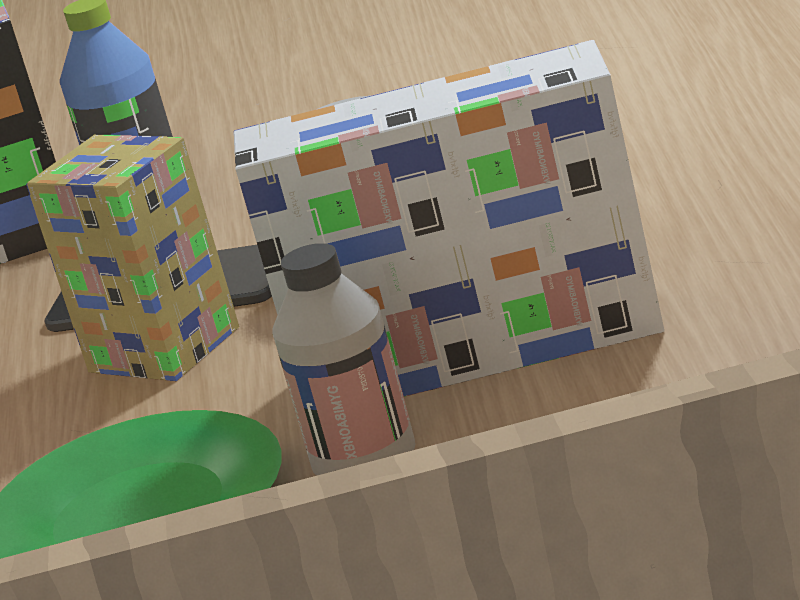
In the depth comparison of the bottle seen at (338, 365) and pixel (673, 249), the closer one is the bottle seen at (338, 365).
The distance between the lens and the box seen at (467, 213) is 4 ft.
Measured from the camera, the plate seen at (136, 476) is 5 ft away.
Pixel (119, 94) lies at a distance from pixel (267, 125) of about 1 ft.
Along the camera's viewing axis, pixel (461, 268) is 4 ft out.
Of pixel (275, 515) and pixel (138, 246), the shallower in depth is pixel (275, 515).
